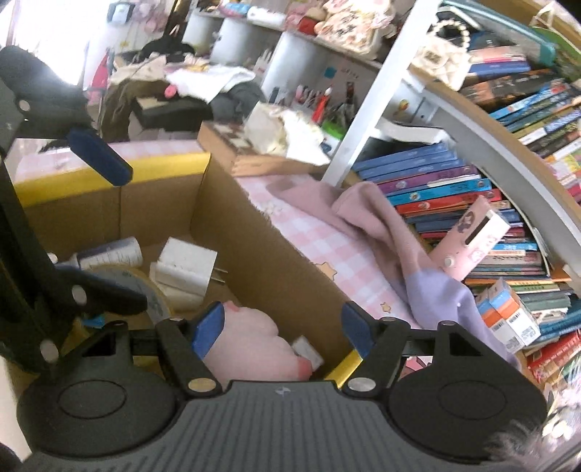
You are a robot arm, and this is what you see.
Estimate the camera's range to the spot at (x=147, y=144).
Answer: 44.2 cm.
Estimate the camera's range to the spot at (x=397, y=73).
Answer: 39.6 cm.
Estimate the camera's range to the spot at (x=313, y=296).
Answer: 20.6 cm.
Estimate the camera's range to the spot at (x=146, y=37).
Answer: 163.3 cm.
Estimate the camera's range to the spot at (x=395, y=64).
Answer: 39.1 cm.
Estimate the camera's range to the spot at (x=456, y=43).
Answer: 32.0 cm.
